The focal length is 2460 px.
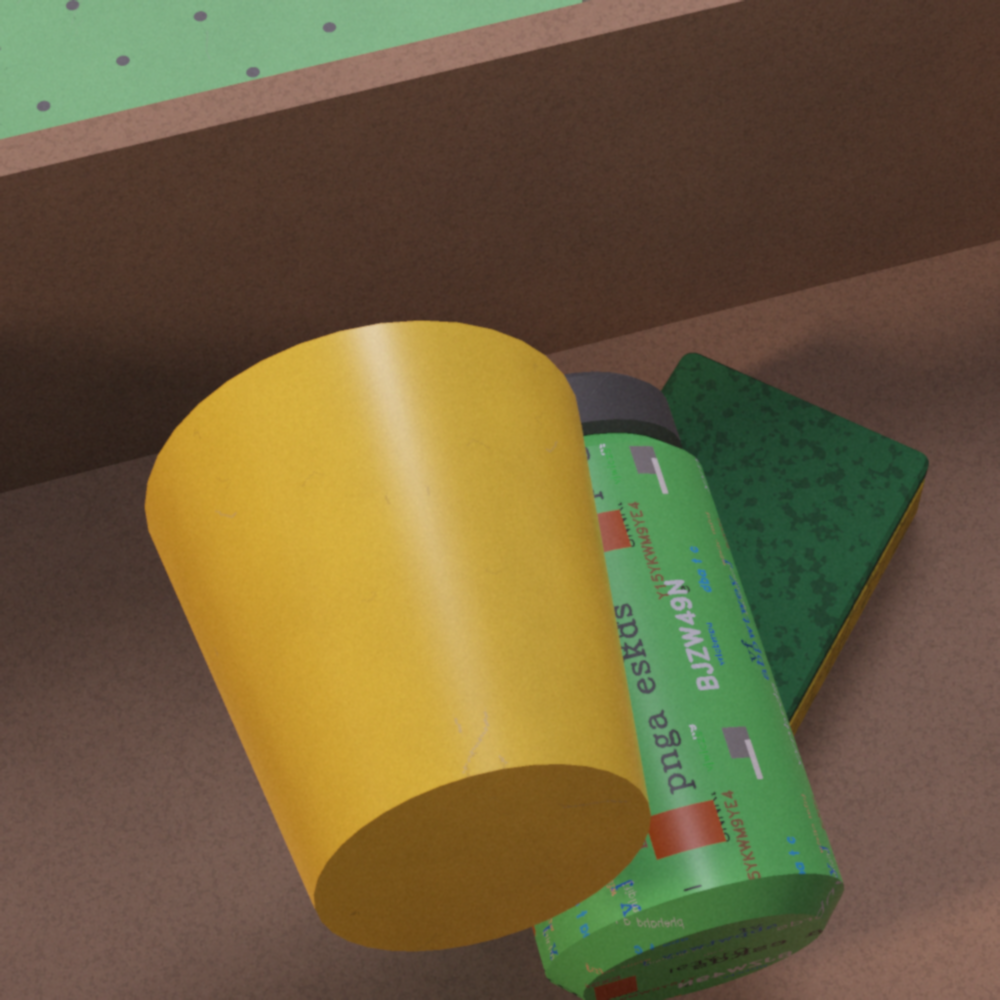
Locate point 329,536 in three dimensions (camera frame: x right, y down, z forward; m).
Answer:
(-0.029, 0.006, 0.425)

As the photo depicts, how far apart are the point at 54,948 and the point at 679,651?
0.162 metres

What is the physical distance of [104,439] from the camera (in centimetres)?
60.2

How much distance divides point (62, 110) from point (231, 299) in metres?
0.134

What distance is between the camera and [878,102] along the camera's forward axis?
57.6cm

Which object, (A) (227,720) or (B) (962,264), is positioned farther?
(B) (962,264)

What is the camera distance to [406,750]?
405 millimetres

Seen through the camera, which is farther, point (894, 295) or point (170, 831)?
point (894, 295)

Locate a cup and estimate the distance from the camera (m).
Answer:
[411, 627], 0.414 m

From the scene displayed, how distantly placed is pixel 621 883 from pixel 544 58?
17.8cm

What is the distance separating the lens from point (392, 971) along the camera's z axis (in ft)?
1.783

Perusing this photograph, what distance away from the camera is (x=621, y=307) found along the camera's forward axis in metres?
0.618

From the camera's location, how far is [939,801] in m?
0.562

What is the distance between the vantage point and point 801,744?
569 mm

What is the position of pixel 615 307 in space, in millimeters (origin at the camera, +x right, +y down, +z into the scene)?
(29, -48, 617)

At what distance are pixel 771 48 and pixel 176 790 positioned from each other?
21.6 cm

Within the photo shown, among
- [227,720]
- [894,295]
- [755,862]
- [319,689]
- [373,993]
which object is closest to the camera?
[319,689]

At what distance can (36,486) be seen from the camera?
0.609 m
